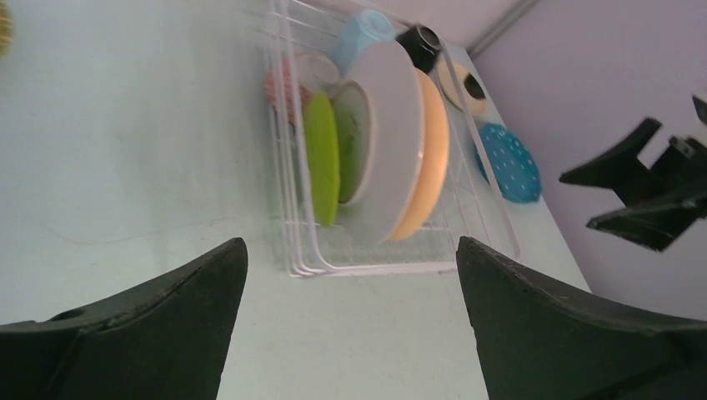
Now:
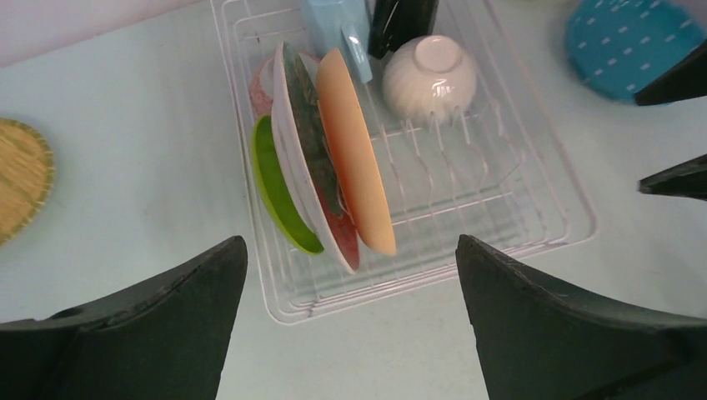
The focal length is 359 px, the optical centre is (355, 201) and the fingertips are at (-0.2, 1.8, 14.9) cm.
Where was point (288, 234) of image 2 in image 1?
[321, 204]
